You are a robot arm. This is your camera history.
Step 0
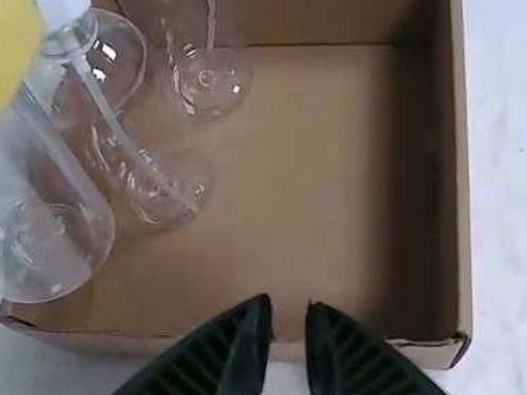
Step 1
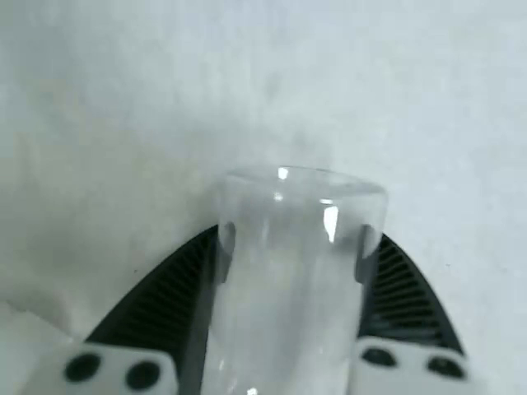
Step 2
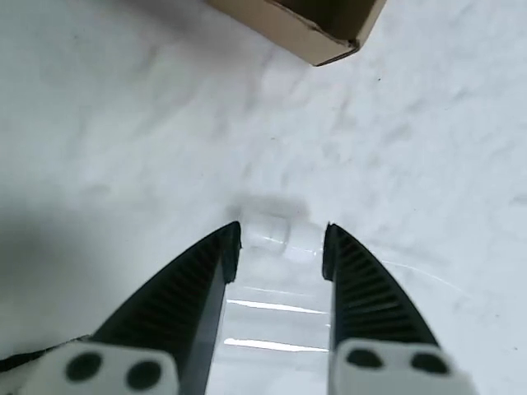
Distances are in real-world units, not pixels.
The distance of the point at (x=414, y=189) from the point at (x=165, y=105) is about 15.5 cm.
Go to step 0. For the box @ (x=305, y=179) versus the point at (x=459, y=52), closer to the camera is the point at (x=459, y=52).
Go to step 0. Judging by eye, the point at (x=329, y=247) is 27.5 cm from the camera.
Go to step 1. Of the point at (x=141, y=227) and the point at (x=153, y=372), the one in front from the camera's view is the point at (x=153, y=372).
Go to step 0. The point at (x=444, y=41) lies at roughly 26.7 cm from the camera.
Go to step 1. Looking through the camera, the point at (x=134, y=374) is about 7.3 cm away.
